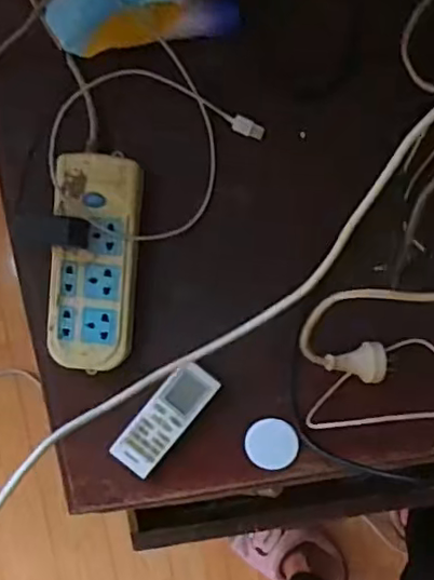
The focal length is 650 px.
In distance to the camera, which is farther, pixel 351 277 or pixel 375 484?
pixel 375 484

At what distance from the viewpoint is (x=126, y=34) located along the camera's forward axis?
59.9 cm

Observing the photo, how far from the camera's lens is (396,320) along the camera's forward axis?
25.37 inches

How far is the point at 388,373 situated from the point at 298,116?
10.27 inches

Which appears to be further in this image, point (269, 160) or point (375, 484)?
point (375, 484)

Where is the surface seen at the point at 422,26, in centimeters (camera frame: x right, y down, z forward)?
(18.4, -23.4, 59.3)

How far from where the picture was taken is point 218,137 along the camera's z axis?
63.4 centimetres

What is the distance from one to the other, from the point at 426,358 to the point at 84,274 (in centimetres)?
32.8

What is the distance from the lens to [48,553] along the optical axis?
1.18 meters

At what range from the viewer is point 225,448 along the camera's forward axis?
2.141 ft

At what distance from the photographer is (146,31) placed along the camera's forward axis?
0.60 m

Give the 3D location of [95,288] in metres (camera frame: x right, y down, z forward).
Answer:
(-0.114, 0.000, 0.626)

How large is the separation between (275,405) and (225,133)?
10.58 inches

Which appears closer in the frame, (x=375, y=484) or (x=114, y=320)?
(x=114, y=320)

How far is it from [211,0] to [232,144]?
12.4 cm

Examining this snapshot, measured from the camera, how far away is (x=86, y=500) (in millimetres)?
661

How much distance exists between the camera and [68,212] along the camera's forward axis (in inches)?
24.47

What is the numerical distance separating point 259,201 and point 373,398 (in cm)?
21.7

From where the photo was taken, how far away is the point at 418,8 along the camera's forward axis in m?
0.60

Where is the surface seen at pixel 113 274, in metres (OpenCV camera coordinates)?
(-0.095, -0.013, 0.620)

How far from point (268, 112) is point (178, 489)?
38.2 centimetres
